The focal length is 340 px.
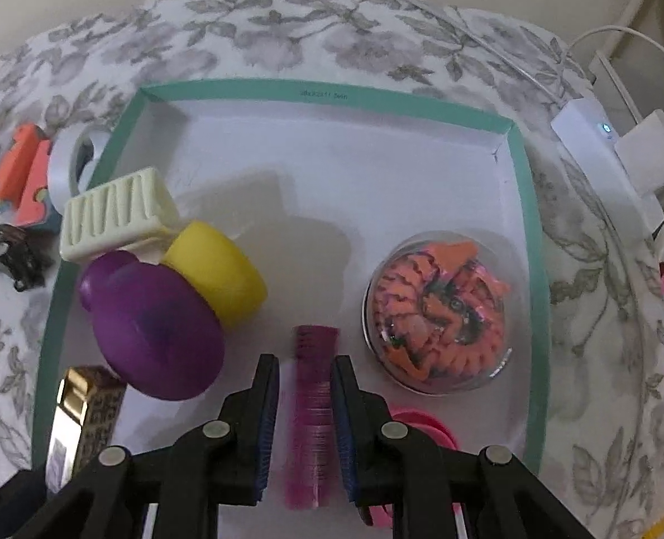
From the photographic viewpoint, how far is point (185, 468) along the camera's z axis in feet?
0.205

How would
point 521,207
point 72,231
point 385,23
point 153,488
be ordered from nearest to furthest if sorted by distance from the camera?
point 153,488 < point 72,231 < point 521,207 < point 385,23

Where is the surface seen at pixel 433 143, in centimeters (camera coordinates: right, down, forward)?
(6.3, -7.7, 19.5)

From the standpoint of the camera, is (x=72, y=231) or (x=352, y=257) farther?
(x=352, y=257)

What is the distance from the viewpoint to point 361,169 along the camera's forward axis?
0.607ft

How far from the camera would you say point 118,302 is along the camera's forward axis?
99 millimetres

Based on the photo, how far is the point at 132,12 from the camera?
24.9cm

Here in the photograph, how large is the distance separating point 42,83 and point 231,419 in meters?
0.372

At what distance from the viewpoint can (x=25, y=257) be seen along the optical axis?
141mm

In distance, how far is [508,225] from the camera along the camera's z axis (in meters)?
0.179

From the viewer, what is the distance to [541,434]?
0.119 metres

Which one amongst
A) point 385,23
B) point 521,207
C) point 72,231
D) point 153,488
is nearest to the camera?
point 153,488

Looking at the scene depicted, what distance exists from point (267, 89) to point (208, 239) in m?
0.108

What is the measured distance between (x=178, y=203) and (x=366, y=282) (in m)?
0.109

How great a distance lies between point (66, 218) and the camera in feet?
0.387

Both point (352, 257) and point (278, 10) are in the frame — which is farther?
point (278, 10)

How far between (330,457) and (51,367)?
0.139 metres

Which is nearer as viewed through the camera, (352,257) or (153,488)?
(153,488)

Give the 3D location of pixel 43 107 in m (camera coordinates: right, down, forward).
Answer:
(-0.257, -0.151, 0.202)

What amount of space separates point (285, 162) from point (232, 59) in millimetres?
113

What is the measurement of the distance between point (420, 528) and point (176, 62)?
30.1cm

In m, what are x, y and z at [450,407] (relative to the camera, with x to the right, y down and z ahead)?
(0.057, 0.065, 0.147)

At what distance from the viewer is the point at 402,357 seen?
132 mm
